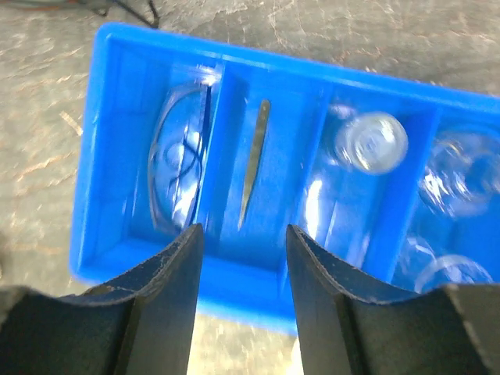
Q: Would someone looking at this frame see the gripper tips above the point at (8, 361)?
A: yes
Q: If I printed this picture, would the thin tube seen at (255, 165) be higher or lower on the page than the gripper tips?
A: higher
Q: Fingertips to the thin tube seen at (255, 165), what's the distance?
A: ~15.4 cm
